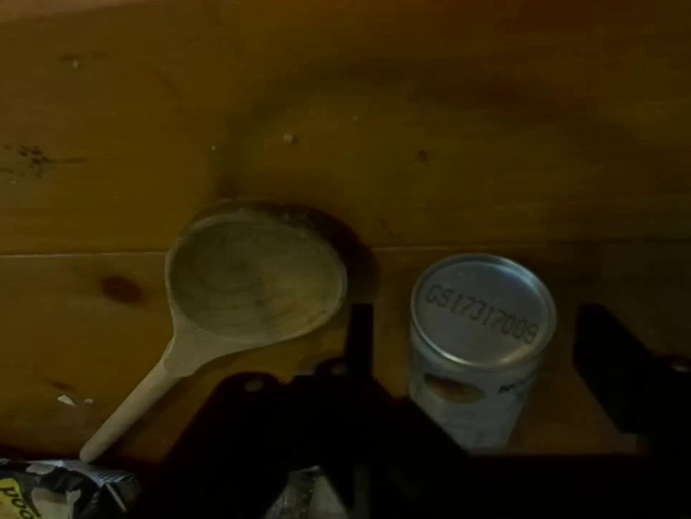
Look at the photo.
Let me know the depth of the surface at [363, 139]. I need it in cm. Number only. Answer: 13.5
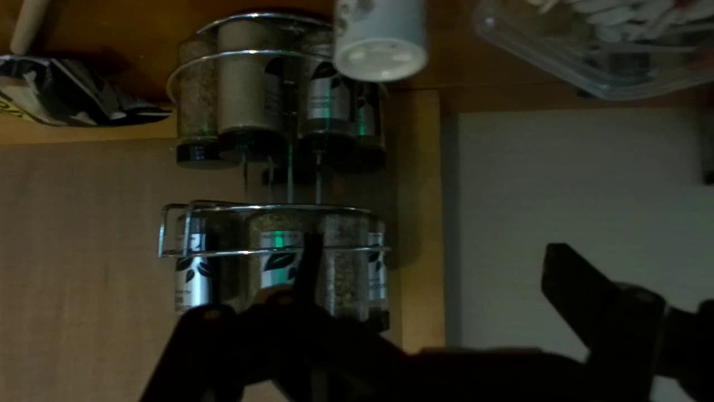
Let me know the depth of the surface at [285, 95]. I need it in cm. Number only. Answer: 27.9
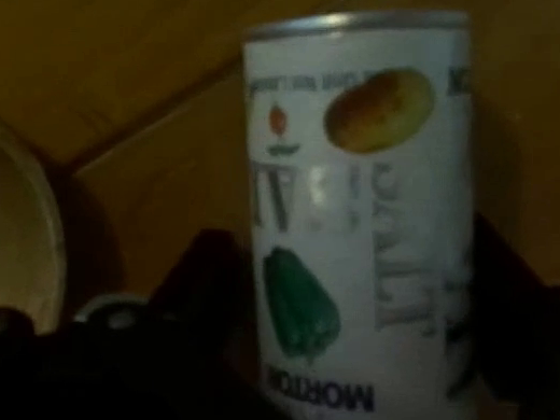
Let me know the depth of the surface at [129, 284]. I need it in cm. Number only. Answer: 15.6
